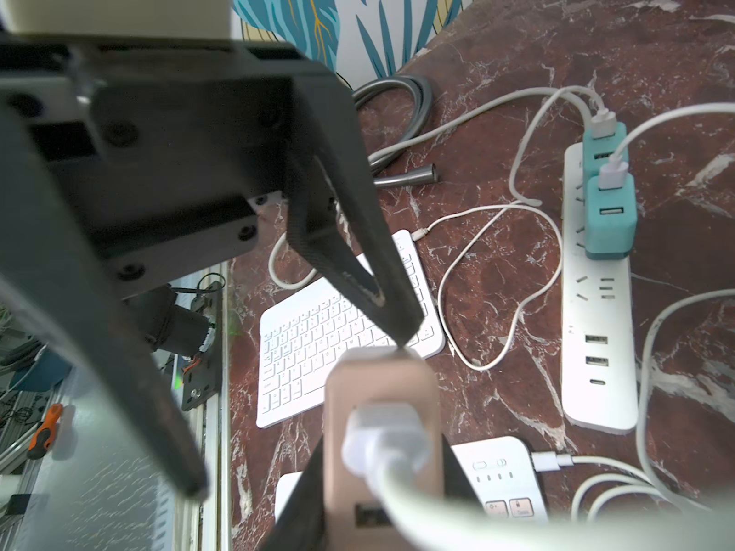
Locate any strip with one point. x=597, y=334
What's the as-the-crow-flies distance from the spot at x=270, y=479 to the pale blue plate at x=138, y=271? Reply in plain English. I can't spot any pale blue plate.
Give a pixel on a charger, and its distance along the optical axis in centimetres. x=382, y=387, 7.0 centimeters
